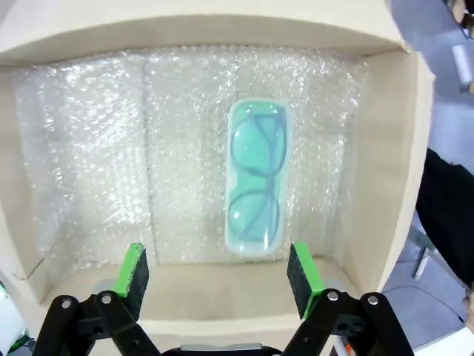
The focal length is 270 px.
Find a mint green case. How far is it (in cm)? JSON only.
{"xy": [259, 139], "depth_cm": 23.8}
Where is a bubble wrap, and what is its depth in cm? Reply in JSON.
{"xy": [124, 129], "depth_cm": 24.6}
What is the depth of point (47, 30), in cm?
13.3
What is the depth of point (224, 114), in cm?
25.0
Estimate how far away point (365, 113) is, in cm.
24.5
